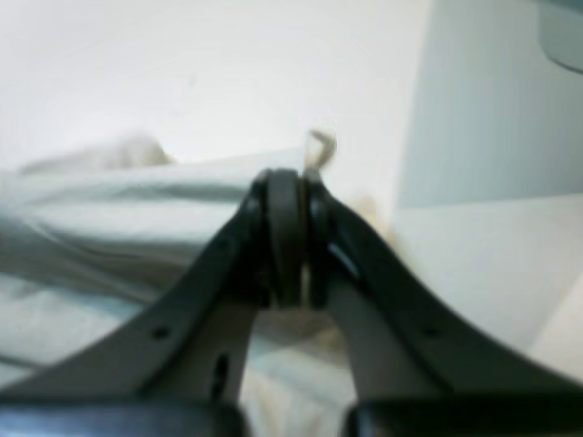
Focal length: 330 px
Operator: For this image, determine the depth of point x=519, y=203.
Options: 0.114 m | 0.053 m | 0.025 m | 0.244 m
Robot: 0.244 m
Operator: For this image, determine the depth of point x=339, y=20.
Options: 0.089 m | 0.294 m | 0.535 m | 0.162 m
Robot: 0.294 m
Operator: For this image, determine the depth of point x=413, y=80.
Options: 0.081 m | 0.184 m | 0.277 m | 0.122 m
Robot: 0.277 m
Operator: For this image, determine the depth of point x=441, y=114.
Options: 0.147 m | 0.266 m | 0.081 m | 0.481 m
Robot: 0.266 m
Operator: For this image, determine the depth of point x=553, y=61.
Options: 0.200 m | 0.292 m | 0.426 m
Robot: 0.292 m
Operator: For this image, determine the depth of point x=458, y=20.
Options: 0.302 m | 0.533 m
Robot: 0.302 m
